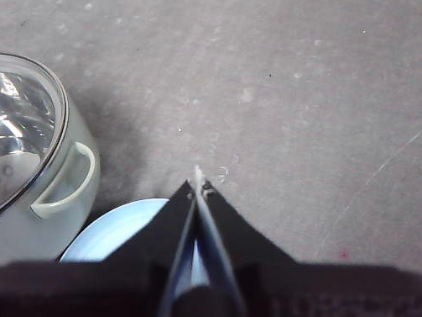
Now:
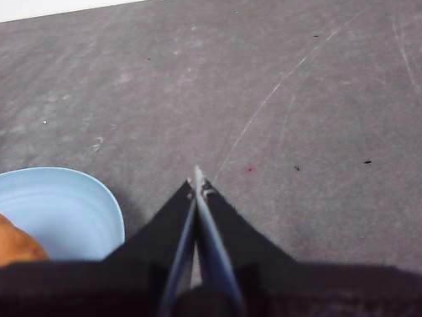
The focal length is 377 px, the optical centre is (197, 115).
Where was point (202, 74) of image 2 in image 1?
[318, 119]
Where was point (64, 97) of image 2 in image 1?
[194, 102]
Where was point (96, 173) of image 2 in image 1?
hidden
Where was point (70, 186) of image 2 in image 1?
hidden
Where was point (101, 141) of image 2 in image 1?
[226, 173]
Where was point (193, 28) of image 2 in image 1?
[317, 41]
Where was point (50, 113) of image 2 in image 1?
[183, 119]
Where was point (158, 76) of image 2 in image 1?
[278, 105]
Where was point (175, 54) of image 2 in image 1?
[296, 77]
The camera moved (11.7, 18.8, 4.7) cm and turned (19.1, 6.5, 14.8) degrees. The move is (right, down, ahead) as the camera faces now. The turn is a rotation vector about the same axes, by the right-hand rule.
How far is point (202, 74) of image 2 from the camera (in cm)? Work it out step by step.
Match in image 1: (318, 119)
Lens distortion: small
Corrected for the turn = (318, 119) rotated by (-19.1, -6.5, -14.8) degrees = (290, 219)
Disparity in y = 219 - 74 = 145 px
Pixels from centre = 219 - 115 = 104 px
Depth = (focal length × move down - pixels from centre × move ahead) / disparity = (377 × 18.8 - 104 × 4.7) / 145 = (7087.6 - 488.8) / 145 = 6598.8 / 145 = 45.5 cm
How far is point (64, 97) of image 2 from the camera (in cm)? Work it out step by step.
Match in image 1: (194, 102)
Lens distortion: small
Corrected for the turn = (194, 102) rotated by (-19.1, -6.5, -14.8) degrees = (163, 237)
Disparity in y = 237 - 97 = 140 px
Pixels from centre = 237 - 115 = 122 px
Depth = (focal length × move down - pixels from centre × move ahead) / disparity = (377 × 18.8 - 122 × 4.7) / 140 = (7087.6 - 573.4) / 140 = 6514.2 / 140 = 46.5 cm
